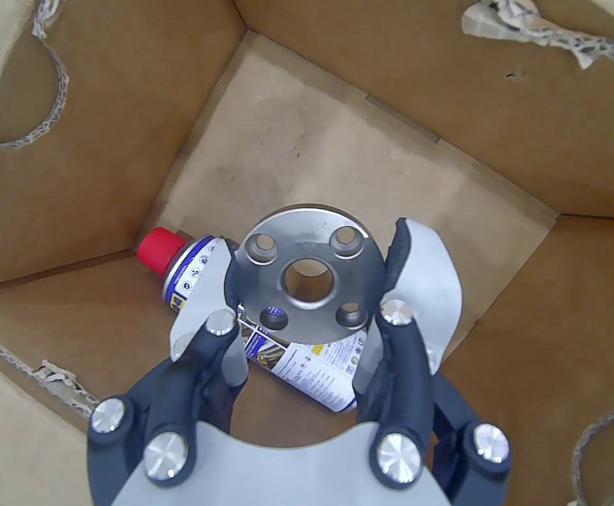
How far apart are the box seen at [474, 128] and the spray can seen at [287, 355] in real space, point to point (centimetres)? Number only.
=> 19.1
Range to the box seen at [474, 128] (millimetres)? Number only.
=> 191
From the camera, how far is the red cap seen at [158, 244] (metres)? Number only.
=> 0.226
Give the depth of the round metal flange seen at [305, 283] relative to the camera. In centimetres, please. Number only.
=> 12.6
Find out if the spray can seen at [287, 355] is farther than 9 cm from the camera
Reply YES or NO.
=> YES.
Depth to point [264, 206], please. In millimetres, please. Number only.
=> 260
